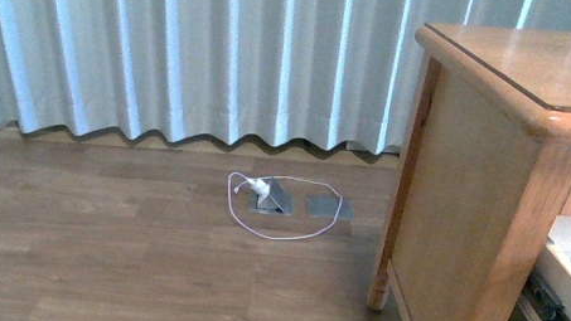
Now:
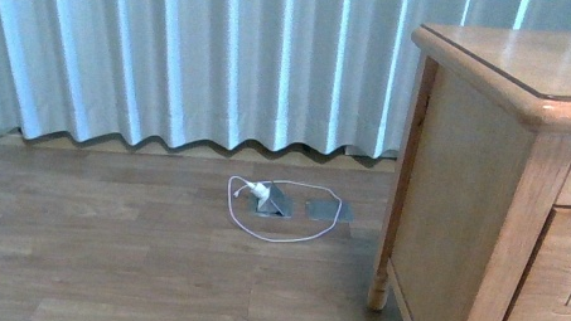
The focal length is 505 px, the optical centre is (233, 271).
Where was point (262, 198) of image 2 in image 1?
[262, 194]
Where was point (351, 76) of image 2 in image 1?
[352, 70]
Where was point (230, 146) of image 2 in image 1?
[229, 141]
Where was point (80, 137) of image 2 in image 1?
[78, 131]
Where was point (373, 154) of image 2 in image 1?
[375, 150]
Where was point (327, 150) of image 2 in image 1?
[328, 146]
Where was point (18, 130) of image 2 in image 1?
[15, 123]
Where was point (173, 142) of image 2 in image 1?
[172, 136]
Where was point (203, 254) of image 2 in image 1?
[202, 252]
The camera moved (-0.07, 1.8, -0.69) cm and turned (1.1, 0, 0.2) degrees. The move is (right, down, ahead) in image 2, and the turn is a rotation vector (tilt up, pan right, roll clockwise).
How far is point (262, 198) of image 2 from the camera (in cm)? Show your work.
In image 1: (262, 194)
Lens distortion: small
Without the rotation = (262, 194) rotated by (-1.1, 0, -0.2) degrees = (262, 204)
Disparity in y = 204 - 198 = 6 px, too small to triangulate
Depth ≈ 137.6 cm
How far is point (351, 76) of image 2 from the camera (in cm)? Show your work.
In image 1: (352, 70)
Lens distortion: small
Without the rotation = (352, 70) rotated by (-1.1, 0, -0.2) degrees = (350, 81)
Disparity in y = 81 - 76 = 5 px, too small to triangulate
Depth ≈ 152.9 cm
